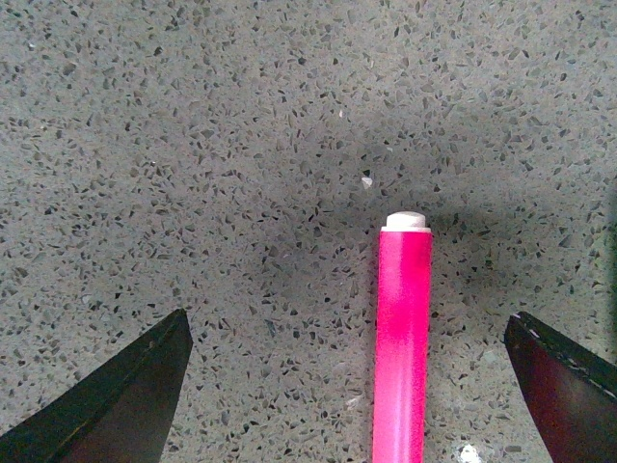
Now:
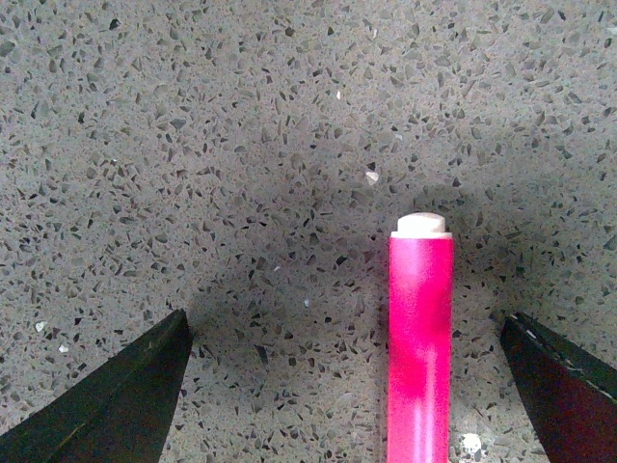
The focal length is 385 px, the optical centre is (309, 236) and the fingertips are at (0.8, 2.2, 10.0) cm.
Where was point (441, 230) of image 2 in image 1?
[421, 225]
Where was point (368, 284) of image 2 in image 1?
[361, 271]
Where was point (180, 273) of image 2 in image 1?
[205, 257]
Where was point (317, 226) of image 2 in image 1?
[320, 221]
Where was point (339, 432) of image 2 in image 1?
[334, 396]
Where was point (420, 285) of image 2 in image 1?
[404, 270]
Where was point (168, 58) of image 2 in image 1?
[201, 80]
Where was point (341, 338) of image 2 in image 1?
[338, 315]
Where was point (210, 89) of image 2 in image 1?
[235, 106]
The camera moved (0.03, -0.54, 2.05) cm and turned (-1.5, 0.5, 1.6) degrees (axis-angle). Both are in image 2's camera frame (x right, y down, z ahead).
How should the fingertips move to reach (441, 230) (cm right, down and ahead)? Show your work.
Same point in image 1: (421, 225)
Lens distortion: small
With the camera's turn undone = (421, 225) rotated by (1.5, -0.5, -1.6) degrees = (417, 212)
Shift in x = 417 - 441 = -24 px
Pixels from centre = 417 - 309 = 108 px
Depth = (focal length * move right - pixels from centre * move ahead) / shift = (385 * 0.03 - 108 * 2.05) / (-24) = (11.55 - 221.4) / (-24) = -209.85 / (-24) = 8.7 cm
Right of the camera = (x - centre x) * depth / focal length = (441 - 309) * 8.7 / 385 = 3.0 cm
Down from the camera = (y - centre y) * depth / focal length = (230 - 236) * 8.7 / 385 = -0.1 cm
Offset = (right, down, depth) - fingertips = (3.0, -0.1, 8.7) - (0.8, 2.2, 10.0) = (2.2, -2.3, -1.3) cm
Would the fingertips close on that exact spot? no
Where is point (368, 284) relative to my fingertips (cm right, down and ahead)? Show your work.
Same point in image 1: (361, 271)
Lens distortion: small
With the camera's turn undone = (361, 271) rotated by (1.5, -0.5, -1.6) degrees = (358, 259)
Shift in y = 259 - 284 = -25 px
Pixels from centre = 259 - 236 = 23 px
Depth = (focal length * move down - pixels from centre * move ahead) / shift = (385 * (-0.54) - 23 * 2.05) / (-25) = (-207.9 - 47.15) / (-25) = -255.05 / (-25) = 10.2 cm
Right of the camera = (x - centre x) * depth / focal length = (368 - 309) * 10.2 / 385 = 1.6 cm
Down from the camera = (y - centre y) * depth / focal length = (284 - 236) * 10.2 / 385 = 1.3 cm
Offset = (right, down, depth) - fingertips = (1.6, 1.3, 10.2) - (0.8, 2.2, 10.0) = (0.8, -0.9, 0.2) cm
Would the fingertips close on that exact spot? maybe
